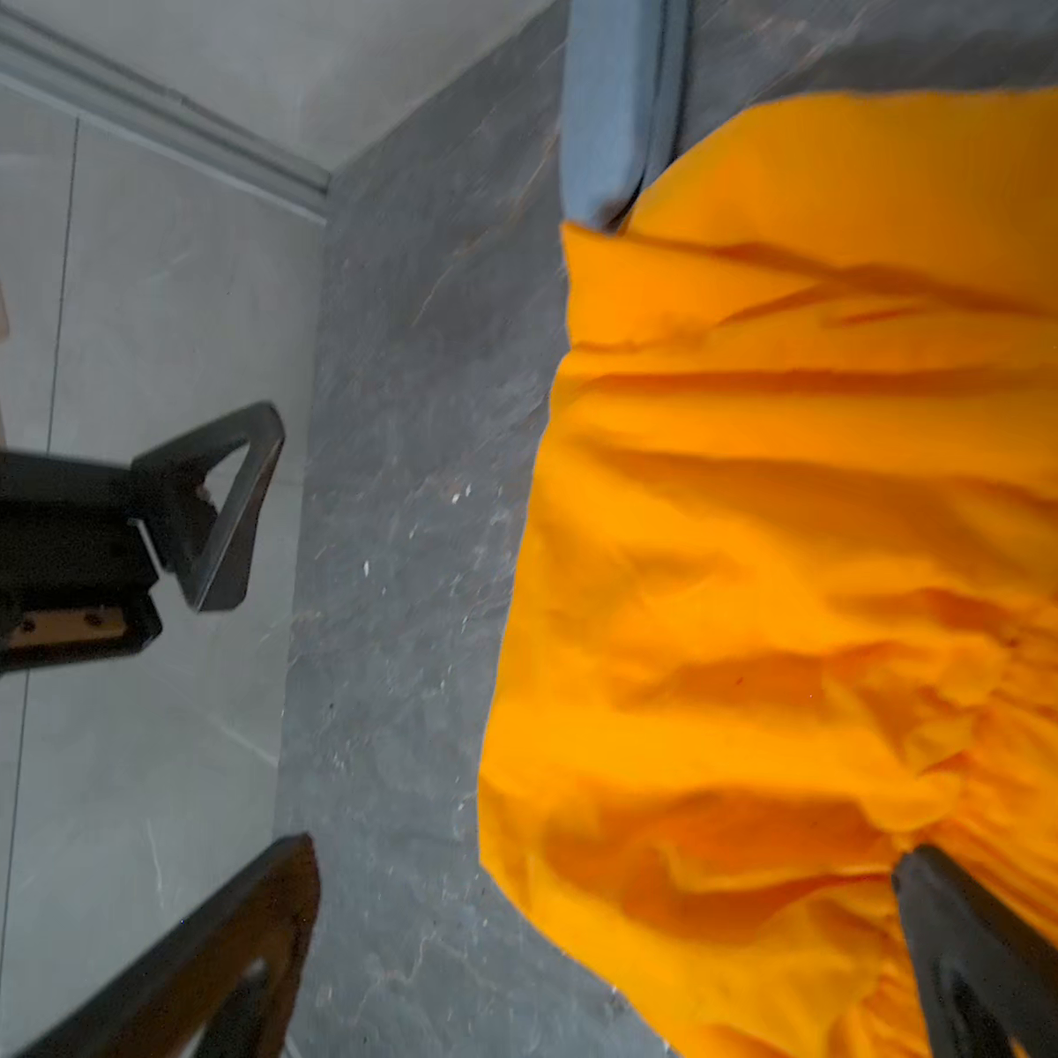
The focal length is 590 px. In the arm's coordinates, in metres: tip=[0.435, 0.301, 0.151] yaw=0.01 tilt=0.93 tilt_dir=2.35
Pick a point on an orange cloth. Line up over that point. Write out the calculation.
Orange cloth: pixel (1006, 531)
Going straight down, the gripper lands at: (830, 765)
Gap right in the image ≈ 0.044 m
Gap up in the image ≈ 0.057 m
Image right, in the arm's axes = (cos(yaw), sin(yaw)) = (cos(0.01), sin(0.01)) = (1.000, 0.010)
Image up, in the arm's axes = (-sin(yaw), cos(yaw)) = (-0.010, 1.000)
Move = gap right × image right + gap up × image up = 0.044 × (1.000, 0.010) + 0.057 × (-0.010, 1.000) = (0.043, 0.057) m
New position = tip + move = (0.435, 0.301) + (0.043, 0.057) = (0.478, 0.358) m
Length of the move = √(0.043² + 0.057²) = 0.071 m
Lined up before the move (within 0.02 m)? 0.071 ≥ 0.02, so no
